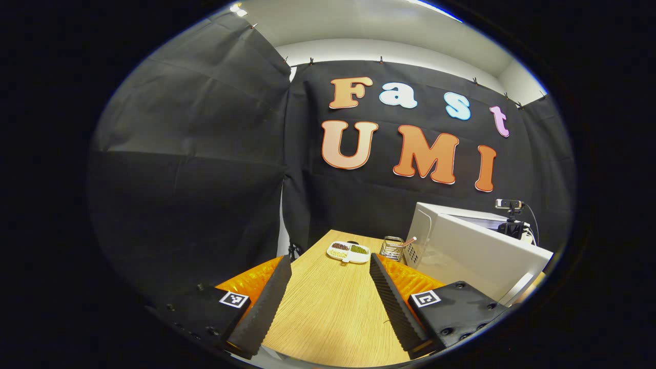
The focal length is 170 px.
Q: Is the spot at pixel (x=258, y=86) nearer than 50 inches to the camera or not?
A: Yes
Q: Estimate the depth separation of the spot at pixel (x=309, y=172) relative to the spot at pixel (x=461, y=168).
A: It's 14.7 inches deeper.
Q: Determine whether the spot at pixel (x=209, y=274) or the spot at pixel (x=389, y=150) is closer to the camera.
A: I'd say the spot at pixel (x=209, y=274).
